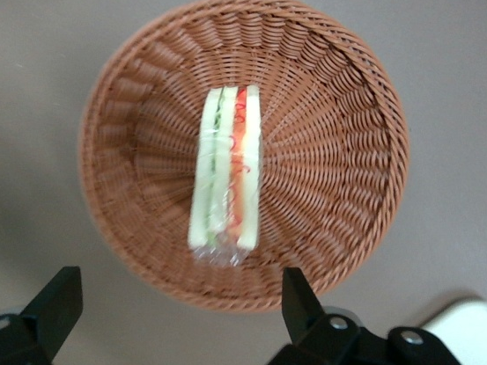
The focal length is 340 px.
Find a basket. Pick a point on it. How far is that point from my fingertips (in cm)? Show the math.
Where the fingertips would meet: at (184, 272), depth ≈ 16.3 cm
Basket: at (335, 131), depth ≈ 33.4 cm
Ahead = object depth - fingertip depth = 33.4 - 16.3 = 17.1 cm
Right of the fingertips ≈ 13.5 cm
Down from the fingertips ≈ -8.3 cm
Straight-line distance = sqrt(ahead^2 + right^2 + down^2) = sqrt(17.1^2 + 13.5^2 + (-8.3)^2) = 23.3 cm
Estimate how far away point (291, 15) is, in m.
0.278
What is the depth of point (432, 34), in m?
0.321
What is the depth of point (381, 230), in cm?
30.8
